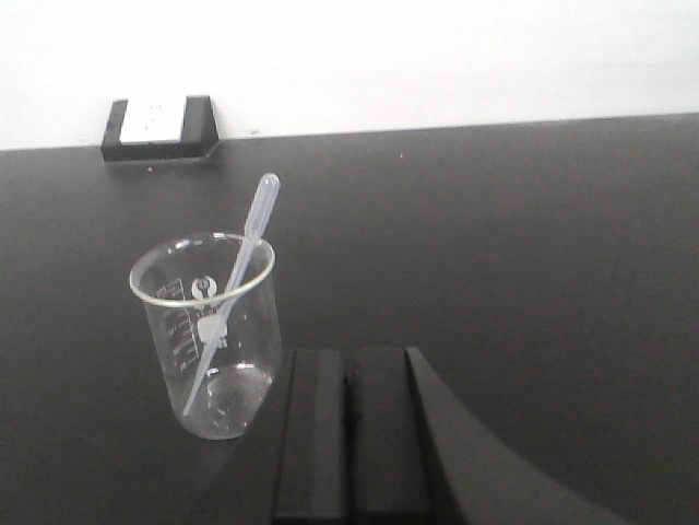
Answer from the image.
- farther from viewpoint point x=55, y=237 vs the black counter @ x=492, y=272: Point x=55, y=237.
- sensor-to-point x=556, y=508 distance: 6.3 cm.
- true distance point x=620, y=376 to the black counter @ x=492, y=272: 13.6 cm.
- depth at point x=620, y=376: 33.1 cm.
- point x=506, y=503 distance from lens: 6.4 cm.
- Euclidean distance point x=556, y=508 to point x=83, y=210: 64.1 cm.
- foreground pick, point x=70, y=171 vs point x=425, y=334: Point x=425, y=334.
